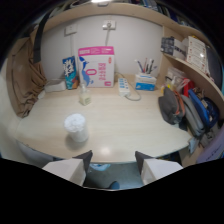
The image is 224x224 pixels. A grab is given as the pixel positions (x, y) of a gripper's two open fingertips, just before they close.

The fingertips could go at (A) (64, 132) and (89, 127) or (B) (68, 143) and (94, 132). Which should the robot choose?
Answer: A

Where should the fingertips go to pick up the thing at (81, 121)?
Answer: [[64, 132], [88, 122]]

